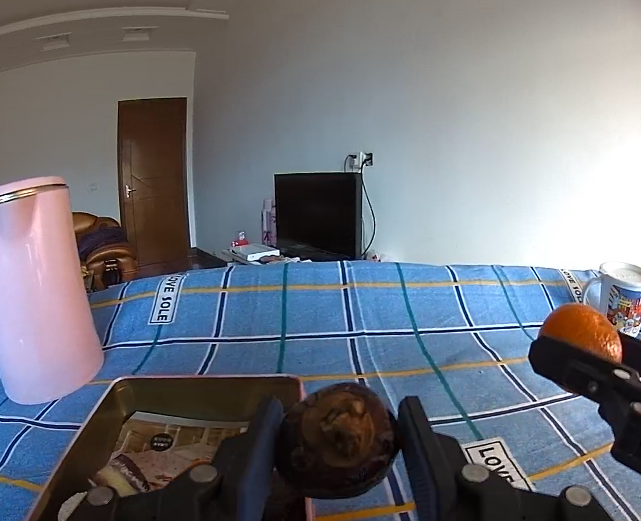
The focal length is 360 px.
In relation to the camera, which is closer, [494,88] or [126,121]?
[494,88]

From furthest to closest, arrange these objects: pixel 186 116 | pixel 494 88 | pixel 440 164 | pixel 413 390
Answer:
pixel 186 116 > pixel 440 164 > pixel 494 88 > pixel 413 390

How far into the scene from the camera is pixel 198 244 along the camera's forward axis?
4353 millimetres

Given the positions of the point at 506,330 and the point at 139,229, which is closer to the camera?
the point at 506,330

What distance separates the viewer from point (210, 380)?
23.8cm

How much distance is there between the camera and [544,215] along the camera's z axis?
111.1 centimetres

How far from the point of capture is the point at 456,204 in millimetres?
1422

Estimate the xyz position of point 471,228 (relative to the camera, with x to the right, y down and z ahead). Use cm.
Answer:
(62.1, -14.8, 138.1)

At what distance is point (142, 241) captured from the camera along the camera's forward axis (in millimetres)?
3961

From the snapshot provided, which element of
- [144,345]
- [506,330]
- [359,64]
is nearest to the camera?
[144,345]

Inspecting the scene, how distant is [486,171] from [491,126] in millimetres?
194

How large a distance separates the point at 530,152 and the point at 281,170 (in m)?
1.76

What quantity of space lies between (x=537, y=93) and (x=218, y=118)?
3081mm

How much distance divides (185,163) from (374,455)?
4.61 m

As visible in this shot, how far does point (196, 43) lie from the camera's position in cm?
354.3

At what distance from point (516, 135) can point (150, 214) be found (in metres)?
3.99

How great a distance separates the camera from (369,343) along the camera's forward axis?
378 millimetres

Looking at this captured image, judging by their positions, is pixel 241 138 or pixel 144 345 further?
pixel 241 138

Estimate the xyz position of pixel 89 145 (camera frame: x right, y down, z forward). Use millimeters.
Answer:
(-2619, -1422, 3281)

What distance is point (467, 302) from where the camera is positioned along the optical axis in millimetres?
444

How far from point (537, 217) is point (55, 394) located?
141.3cm

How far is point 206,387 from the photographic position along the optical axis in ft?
0.79

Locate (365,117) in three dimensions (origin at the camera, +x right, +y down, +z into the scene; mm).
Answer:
(226, -769, 1779)
